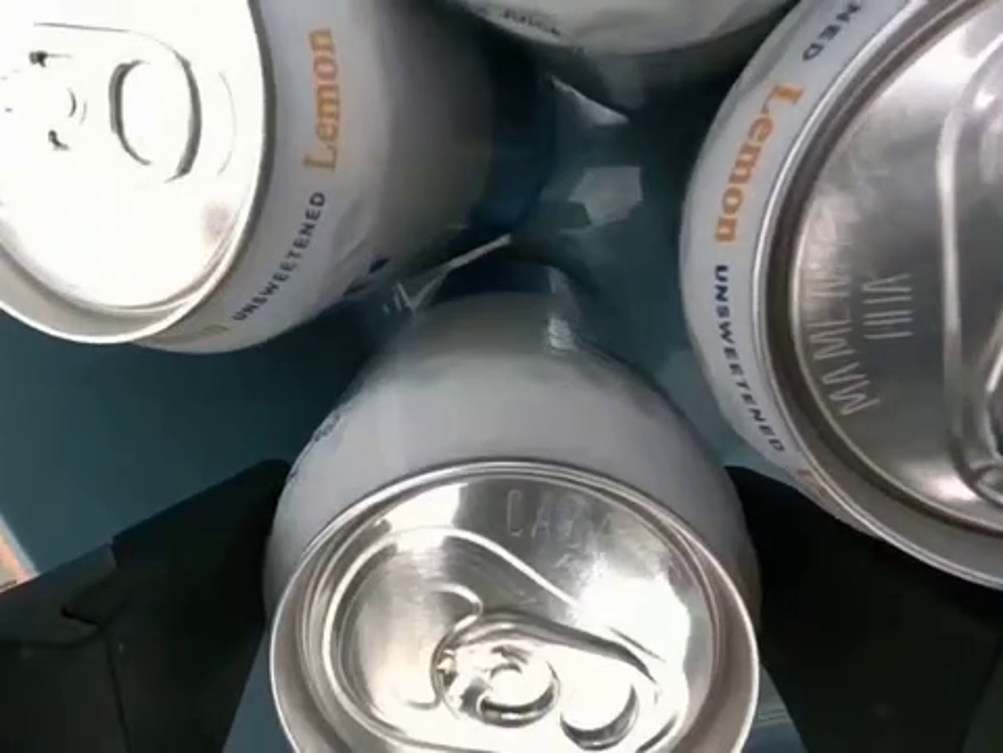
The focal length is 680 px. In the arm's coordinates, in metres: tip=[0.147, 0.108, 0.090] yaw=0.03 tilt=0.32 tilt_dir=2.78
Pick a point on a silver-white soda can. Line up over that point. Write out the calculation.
Silver-white soda can: pixel (510, 607)
Going straight down, the gripper lands at: (503, 500)
Error right in the picture ≈ 0.009 m
Error up in the picture ≈ 0.004 m
Picture right, in the arm's axes = (cos(yaw), sin(yaw)) = (cos(0.03), sin(0.03)) = (1.000, 0.030)
Picture up, in the arm's axes = (-sin(yaw), cos(yaw)) = (-0.030, 1.000)
Move = error right × picture right + error up × picture up = 0.009 × (1.000, 0.030) + 0.004 × (-0.030, 1.000) = (0.009, 0.004) m
Goal = tip + move = (0.147, 0.108) + (0.009, 0.004) = (0.156, 0.112) m
Length of the move = √(0.009² + 0.004²) = 0.010 m
Lined up to begin with (within 0.02 m)? 0.010 < 0.02, so yes
